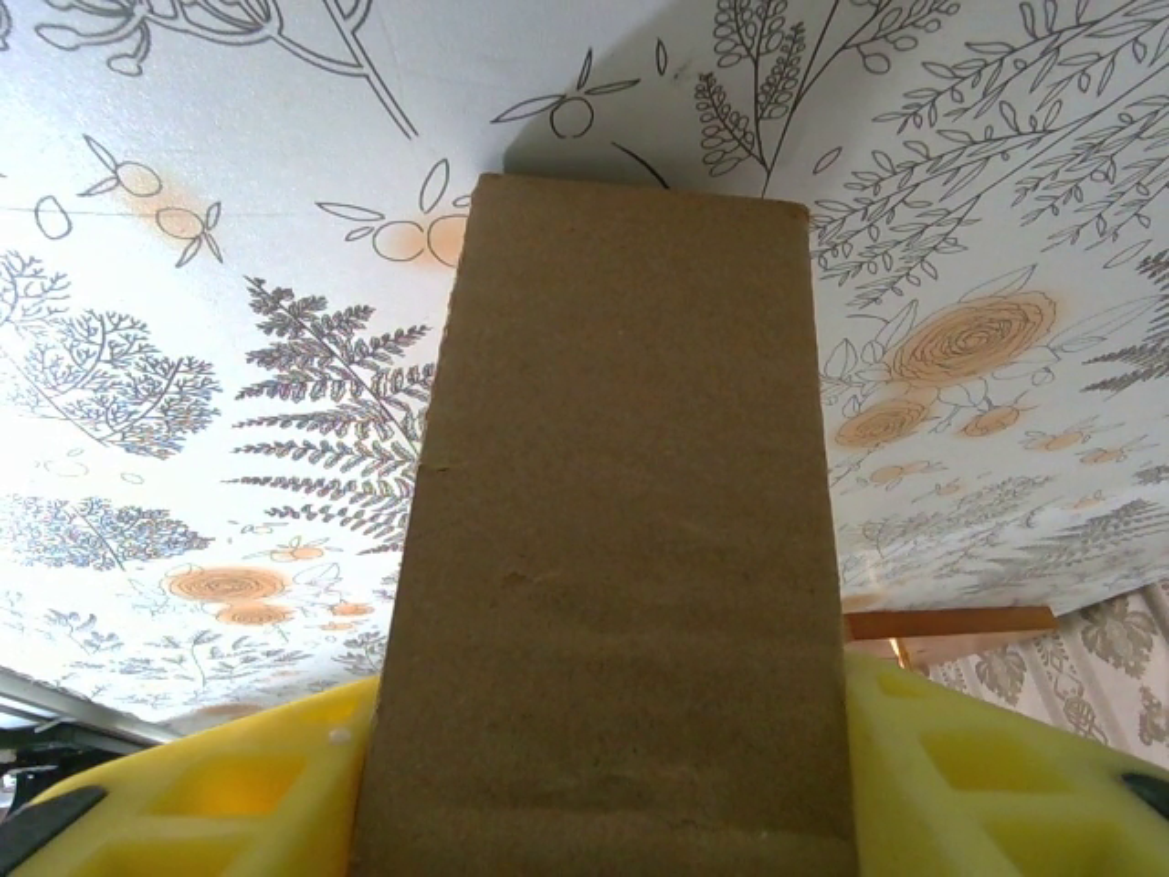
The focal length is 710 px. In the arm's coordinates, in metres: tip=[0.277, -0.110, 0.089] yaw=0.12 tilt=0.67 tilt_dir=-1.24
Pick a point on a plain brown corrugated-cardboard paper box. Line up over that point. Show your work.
Plain brown corrugated-cardboard paper box: at (614, 680)
Spot straight below the gripper: (525, 256)
Error right in the image ≈ 0.001 m
Error up in the image ≈ 0.017 m, ignoring height (the point only appears below the landing spot because of the viewpoint)
Image right, in the arm's axes = (cos(yaw), sin(yaw)) = (cos(0.12), sin(0.12)) = (0.993, 0.120)
Image up, in the arm's axes = (-sin(yaw), cos(yaw)) = (-0.120, 0.993)
Move = error right × image right + error up × image up = 0.001 × (0.993, 0.120) + 0.017 × (-0.120, 0.993) = (-0.001, 0.017) m
New position = tip + move = (0.277, -0.110) + (-0.001, 0.017) = (0.276, -0.093) m
Distance to move = √((-0.001)² + 0.017²) = 0.017 m
Lined up before moving (within 0.02 m)? 0.017 < 0.02, so yes
